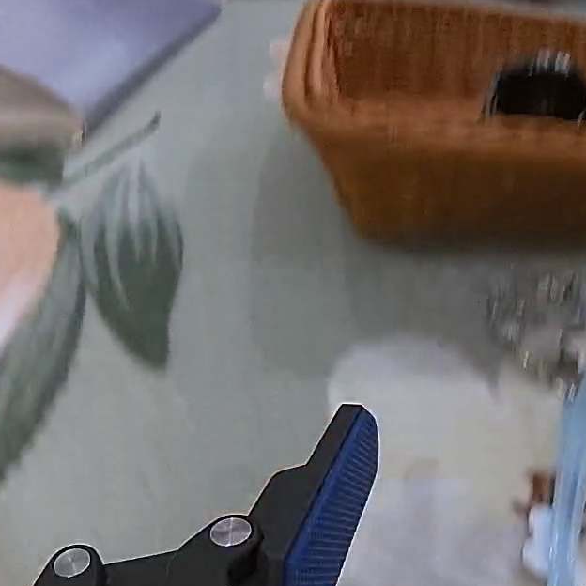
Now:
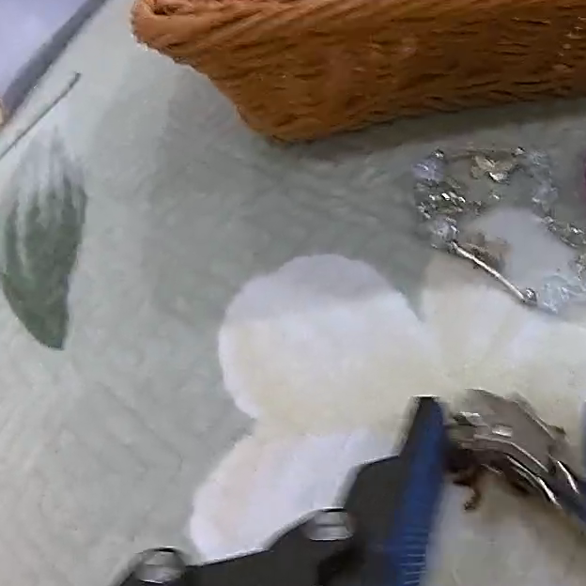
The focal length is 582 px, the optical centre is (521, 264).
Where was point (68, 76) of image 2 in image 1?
[148, 115]
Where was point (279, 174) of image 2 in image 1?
[372, 261]
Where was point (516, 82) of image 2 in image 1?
[574, 222]
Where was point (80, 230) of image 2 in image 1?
[178, 269]
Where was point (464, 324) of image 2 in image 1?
[532, 409]
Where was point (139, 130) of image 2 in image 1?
[232, 190]
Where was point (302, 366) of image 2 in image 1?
[403, 424]
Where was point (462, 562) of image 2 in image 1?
[532, 582]
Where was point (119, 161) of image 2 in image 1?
[215, 215]
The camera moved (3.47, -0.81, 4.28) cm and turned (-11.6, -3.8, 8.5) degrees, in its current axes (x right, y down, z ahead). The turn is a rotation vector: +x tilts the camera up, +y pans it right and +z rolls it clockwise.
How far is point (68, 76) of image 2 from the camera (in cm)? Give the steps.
In image 1: (148, 115)
Lens distortion: too large to triangulate
Estimated depth ~ 23.5 cm
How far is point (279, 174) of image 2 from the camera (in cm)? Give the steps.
In image 1: (372, 261)
Lens distortion: too large to triangulate
Estimated depth ~ 18.3 cm
